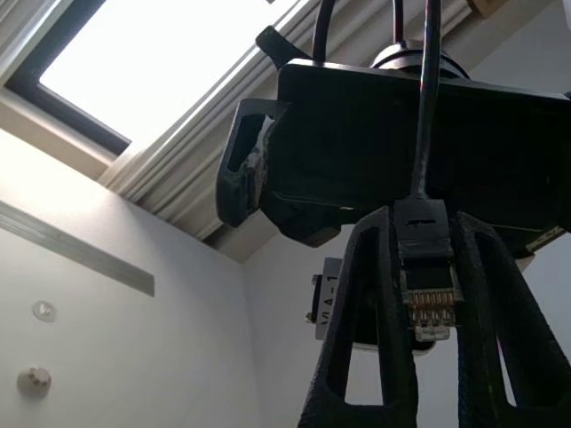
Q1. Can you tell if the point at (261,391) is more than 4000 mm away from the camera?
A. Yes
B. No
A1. B

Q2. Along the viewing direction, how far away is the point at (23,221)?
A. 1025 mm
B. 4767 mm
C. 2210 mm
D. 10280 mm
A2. C

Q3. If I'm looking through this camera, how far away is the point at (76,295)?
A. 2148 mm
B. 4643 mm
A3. A

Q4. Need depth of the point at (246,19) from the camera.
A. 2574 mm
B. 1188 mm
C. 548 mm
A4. A

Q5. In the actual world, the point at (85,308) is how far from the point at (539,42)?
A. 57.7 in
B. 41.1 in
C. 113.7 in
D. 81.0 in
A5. D

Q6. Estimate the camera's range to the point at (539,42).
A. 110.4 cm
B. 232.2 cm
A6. B

